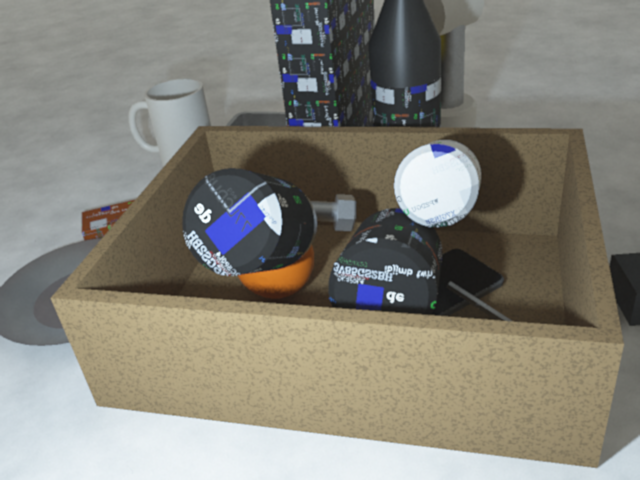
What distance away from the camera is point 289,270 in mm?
616

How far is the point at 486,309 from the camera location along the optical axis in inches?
23.56

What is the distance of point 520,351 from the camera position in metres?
0.425

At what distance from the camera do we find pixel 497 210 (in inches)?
27.49

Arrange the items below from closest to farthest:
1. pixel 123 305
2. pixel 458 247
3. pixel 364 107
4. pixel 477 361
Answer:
1. pixel 477 361
2. pixel 123 305
3. pixel 458 247
4. pixel 364 107

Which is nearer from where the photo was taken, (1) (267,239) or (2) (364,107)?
(1) (267,239)

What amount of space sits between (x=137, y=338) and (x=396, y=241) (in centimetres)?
21.0

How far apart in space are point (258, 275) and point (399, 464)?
21.8 centimetres

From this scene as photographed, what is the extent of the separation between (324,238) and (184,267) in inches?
6.15

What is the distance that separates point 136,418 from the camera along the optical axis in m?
0.553

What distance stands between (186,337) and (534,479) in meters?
0.269

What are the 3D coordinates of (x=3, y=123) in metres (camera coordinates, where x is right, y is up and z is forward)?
(-0.536, 0.197, 1.128)

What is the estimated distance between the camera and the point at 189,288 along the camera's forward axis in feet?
2.257

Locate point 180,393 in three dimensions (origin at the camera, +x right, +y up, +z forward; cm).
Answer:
(-11.2, -12.3, 53.2)

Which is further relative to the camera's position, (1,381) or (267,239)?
(1,381)

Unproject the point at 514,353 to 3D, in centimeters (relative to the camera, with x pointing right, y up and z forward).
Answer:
(12.5, -7.3, 42.8)

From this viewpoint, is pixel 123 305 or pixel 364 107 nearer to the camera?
pixel 123 305

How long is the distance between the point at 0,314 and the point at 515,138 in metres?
0.538

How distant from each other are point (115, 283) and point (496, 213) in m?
0.390

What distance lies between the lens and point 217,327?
478 mm

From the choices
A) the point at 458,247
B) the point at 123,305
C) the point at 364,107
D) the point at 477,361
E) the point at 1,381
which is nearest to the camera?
the point at 477,361

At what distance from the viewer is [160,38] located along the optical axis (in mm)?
1444

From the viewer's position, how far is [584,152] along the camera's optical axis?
0.602 meters
